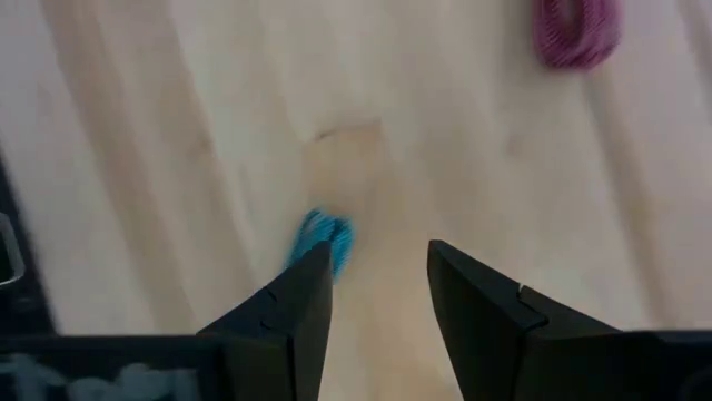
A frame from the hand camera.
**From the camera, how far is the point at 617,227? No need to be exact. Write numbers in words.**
Sixteen centimetres

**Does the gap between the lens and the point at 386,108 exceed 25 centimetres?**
No

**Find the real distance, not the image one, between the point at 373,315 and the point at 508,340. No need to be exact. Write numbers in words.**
Twelve centimetres

